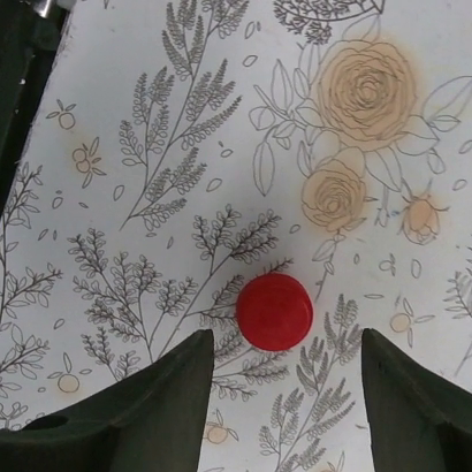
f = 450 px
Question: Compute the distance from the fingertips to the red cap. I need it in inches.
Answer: That's about 1.4 in.

